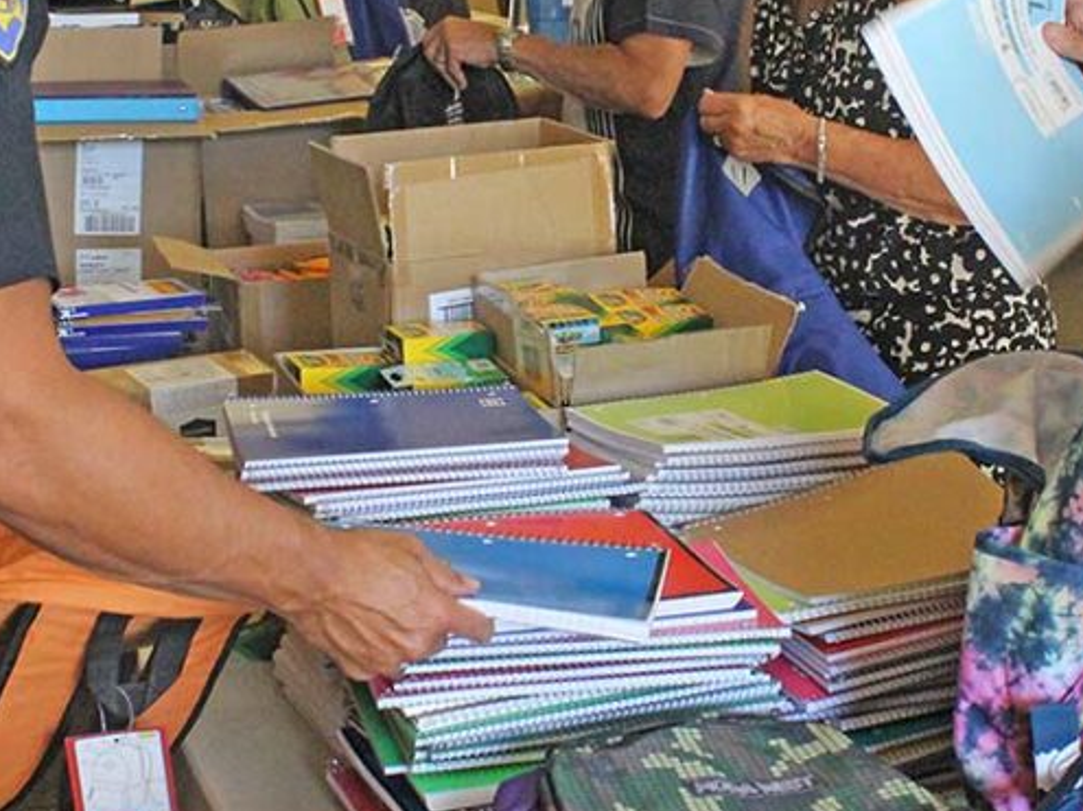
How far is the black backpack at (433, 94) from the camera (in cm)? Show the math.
Edges: (365, 119), (519, 104)
True size ≈ 25.3 cm
Size in the image = √((519 − 365)² + (119 − 104)²) = 155 px
Focal length ≈ 1880 px
Depth = focal length × true size ÷ size in the image = 1880 × 25.3 ÷ 155 = 306.9 cm
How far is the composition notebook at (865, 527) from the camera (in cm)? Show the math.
Edges: (734, 577), (1002, 495)
True size ≈ 22.6 cm
Size in the image = √((1002 − 734)² + (577 − 495)²) = 280 px
Depth = focal length × true size ÷ size in the image = 1880 × 22.6 ÷ 280 = 151.7 cm
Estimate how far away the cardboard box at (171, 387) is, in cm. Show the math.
Edges: (90, 370), (274, 383)
True size ≈ 22.7 cm
Size in the image = √((274 − 90)² + (383 − 370)²) = 184 px
Depth = focal length × true size ÷ size in the image = 1880 × 22.7 ÷ 184 = 231.9 cm
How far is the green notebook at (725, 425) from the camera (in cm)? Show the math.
Edges: (566, 425), (885, 403)
True size ≈ 28.7 cm
Size in the image = √((885 − 566)² + (425 − 403)²) = 320 px
Depth = focal length × true size ÷ size in the image = 1880 × 28.7 ÷ 320 = 168.6 cm
